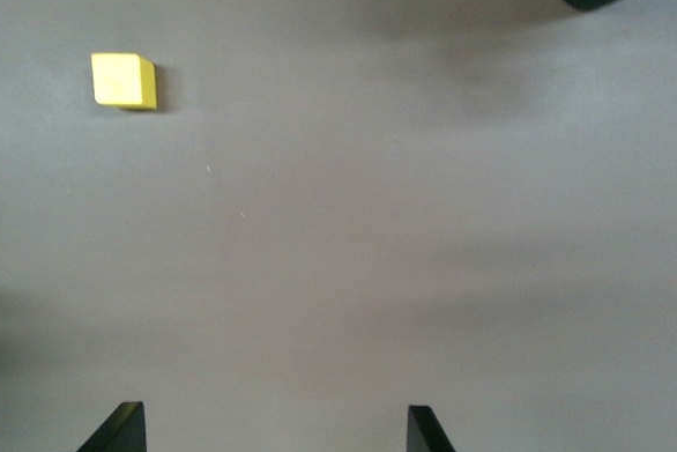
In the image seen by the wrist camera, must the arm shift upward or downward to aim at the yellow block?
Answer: up
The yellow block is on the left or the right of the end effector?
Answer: left
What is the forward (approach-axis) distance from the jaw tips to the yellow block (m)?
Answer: 0.327 m
